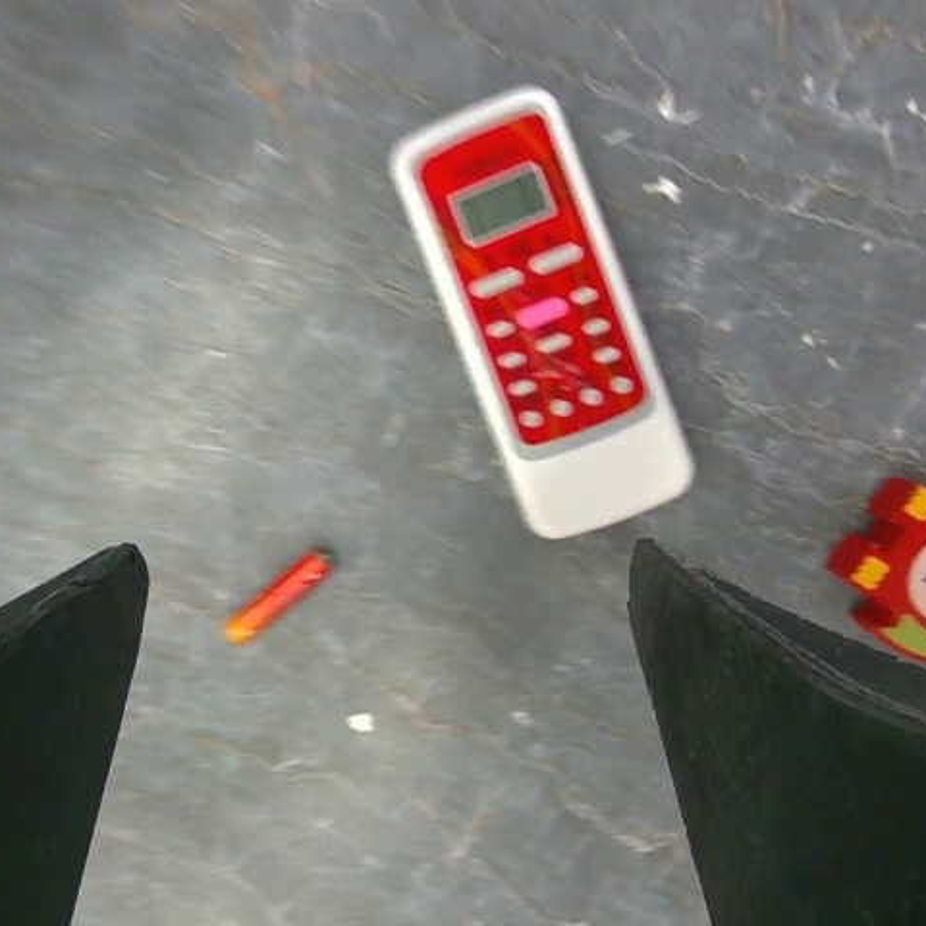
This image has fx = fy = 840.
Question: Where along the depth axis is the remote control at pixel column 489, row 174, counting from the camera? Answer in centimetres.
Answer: It's roughly 25.1 centimetres from the lens.

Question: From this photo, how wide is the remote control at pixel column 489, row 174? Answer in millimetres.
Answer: About 54 millimetres across.

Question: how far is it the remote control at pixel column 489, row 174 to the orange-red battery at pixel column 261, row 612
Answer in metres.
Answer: It comes to 0.159 metres.

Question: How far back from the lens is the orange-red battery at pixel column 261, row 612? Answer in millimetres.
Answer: It's about 283 millimetres away.

